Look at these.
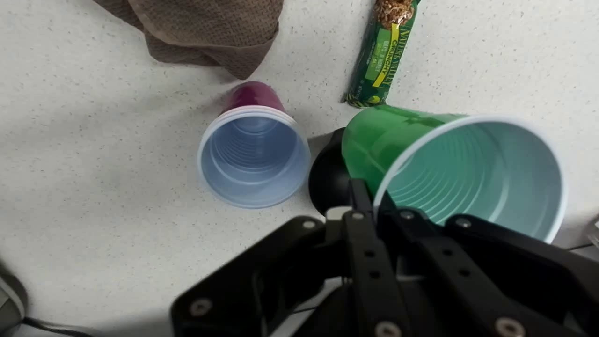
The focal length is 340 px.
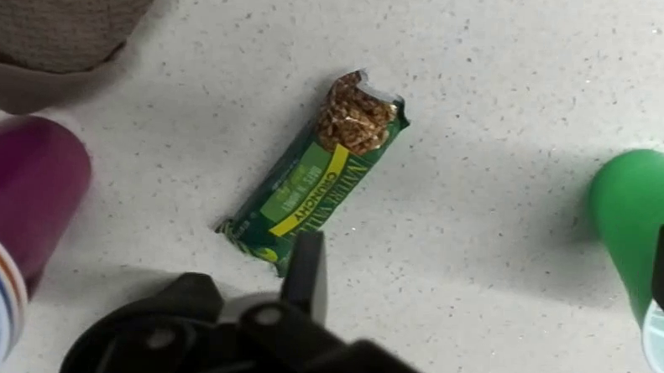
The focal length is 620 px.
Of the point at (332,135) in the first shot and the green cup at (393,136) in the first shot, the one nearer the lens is the green cup at (393,136) in the first shot.
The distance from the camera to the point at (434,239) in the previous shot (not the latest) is 10.7 cm.
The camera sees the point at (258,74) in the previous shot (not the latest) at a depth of 37.8 cm.
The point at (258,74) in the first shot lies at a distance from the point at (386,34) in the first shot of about 14.1 cm.
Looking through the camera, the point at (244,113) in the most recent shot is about 34.4 cm away.
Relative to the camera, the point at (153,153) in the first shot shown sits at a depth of 41.4 cm.
